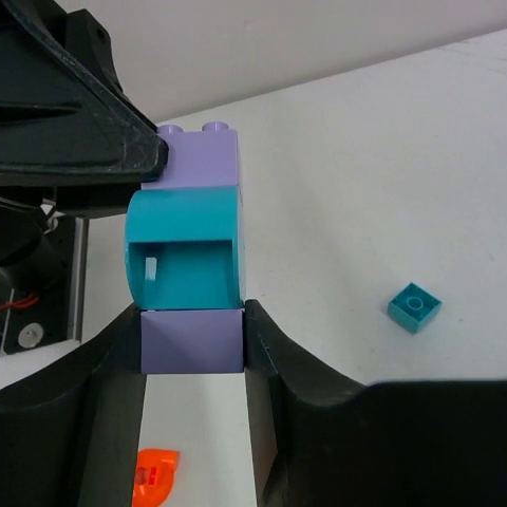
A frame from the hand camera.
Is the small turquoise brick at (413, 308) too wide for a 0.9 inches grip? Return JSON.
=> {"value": true}
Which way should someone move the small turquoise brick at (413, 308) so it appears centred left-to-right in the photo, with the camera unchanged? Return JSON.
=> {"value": "left"}
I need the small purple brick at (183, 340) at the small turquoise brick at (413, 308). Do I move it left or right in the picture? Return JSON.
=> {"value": "right"}
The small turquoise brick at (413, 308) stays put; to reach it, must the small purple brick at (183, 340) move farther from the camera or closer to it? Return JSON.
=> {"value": "farther"}
